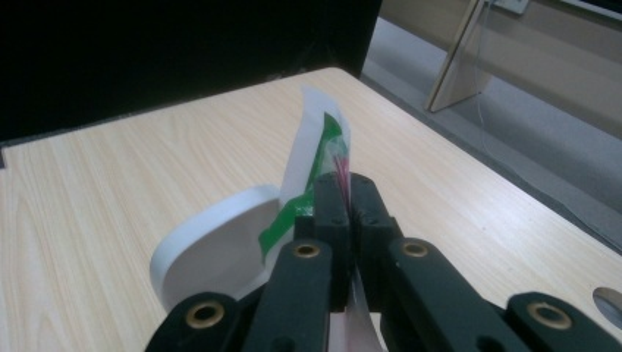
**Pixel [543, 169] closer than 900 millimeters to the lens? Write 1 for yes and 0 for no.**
0

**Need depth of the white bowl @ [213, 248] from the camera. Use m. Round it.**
Approx. 0.14 meters

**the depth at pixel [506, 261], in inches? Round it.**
Approx. 14 inches

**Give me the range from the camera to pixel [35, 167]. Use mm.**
Approx. 362 millimeters

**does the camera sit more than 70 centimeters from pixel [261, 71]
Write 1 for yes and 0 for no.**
1

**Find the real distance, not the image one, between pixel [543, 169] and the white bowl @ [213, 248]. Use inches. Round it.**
Approx. 76 inches

